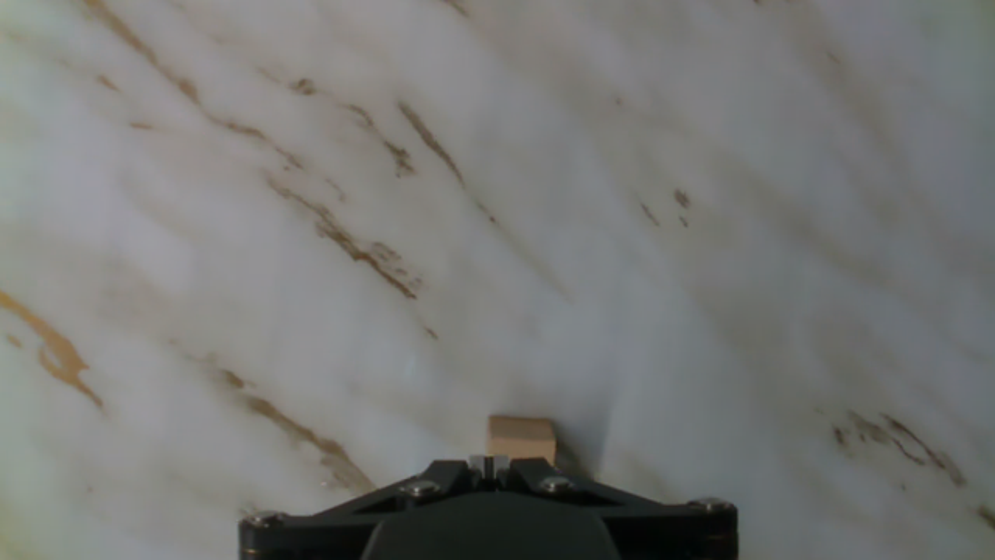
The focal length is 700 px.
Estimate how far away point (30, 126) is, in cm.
31.8
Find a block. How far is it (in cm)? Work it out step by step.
Position in the image: (520, 436)
Opposite edges: (489, 437), (555, 442)
Apparent size = √((555 − 489)² + (442 − 437)²) = 66 px
Physical size ≈ 3.0 cm
Depth = focal length × physical size / apparent size = 700 × 3.0 / 66 = 31.8 cm
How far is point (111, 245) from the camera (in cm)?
32.4
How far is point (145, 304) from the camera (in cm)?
32.8
